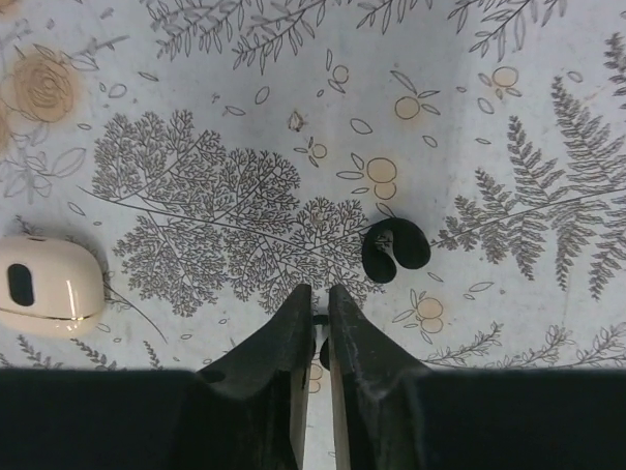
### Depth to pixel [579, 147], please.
Around 15.2 cm.

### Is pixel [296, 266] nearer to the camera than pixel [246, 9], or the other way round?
Pixel [246, 9] is closer to the camera.

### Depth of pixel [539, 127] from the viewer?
About 15.3 cm from the camera.

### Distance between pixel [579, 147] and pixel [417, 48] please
About 6.6 cm.

